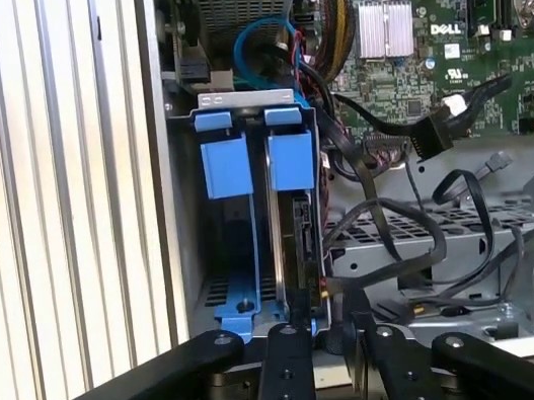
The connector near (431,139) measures 14 millimetres across.
